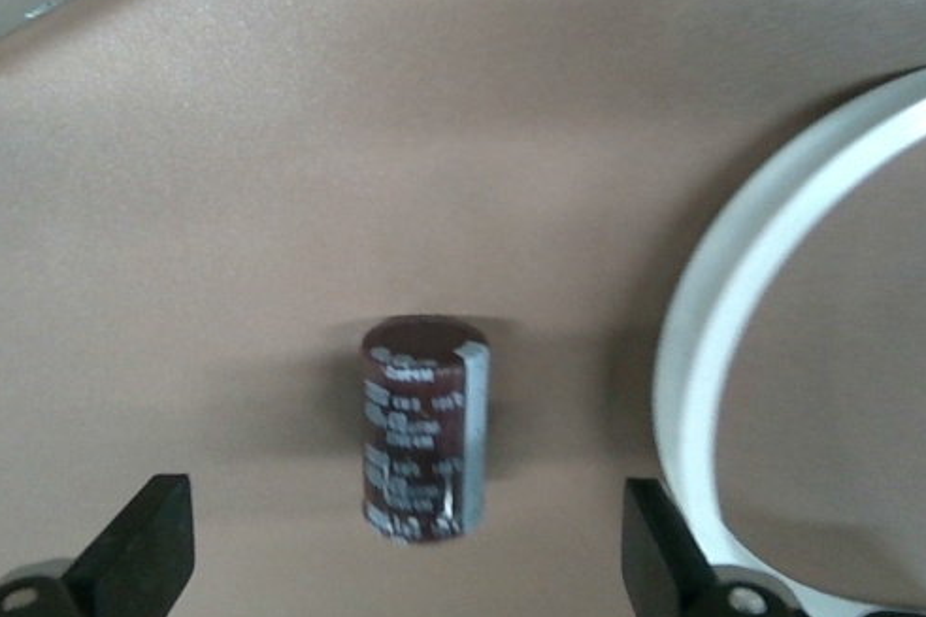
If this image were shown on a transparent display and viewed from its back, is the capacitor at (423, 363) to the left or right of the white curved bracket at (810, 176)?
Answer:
Right
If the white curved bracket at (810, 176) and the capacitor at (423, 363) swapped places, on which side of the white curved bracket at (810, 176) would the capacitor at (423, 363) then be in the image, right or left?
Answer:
Right
